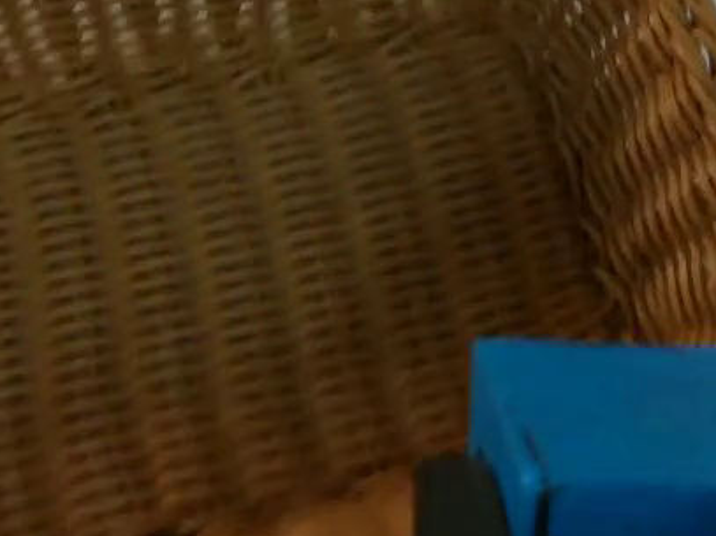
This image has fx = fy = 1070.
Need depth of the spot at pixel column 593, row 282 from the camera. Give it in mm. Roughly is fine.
323 mm
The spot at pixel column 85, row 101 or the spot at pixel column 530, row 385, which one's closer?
the spot at pixel column 530, row 385
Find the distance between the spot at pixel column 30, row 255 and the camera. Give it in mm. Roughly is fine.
311 mm
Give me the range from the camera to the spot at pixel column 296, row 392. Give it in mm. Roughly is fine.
306 mm
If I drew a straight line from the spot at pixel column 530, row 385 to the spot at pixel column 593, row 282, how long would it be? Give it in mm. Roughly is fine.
202 mm
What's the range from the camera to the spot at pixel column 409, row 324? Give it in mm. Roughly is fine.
314 mm
